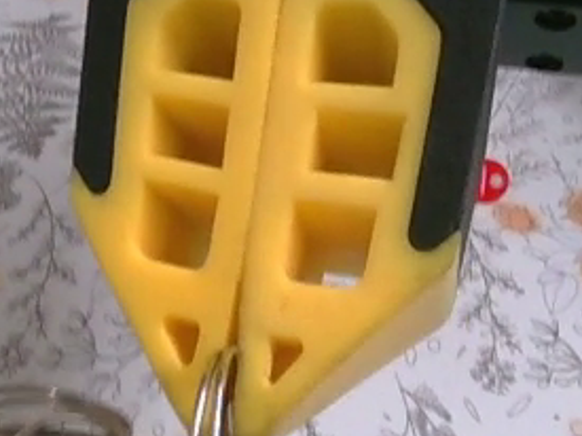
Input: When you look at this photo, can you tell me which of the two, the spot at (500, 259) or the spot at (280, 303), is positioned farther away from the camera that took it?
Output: the spot at (500, 259)
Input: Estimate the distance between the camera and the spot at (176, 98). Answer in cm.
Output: 10.5 cm
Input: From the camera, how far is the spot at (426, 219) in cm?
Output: 9.8 cm
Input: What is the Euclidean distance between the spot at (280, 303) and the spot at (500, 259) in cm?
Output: 30.0 cm
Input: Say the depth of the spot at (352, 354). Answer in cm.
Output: 10.1 cm
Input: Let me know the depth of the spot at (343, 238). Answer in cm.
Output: 10.8 cm
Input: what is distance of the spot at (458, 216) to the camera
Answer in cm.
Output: 9.8 cm
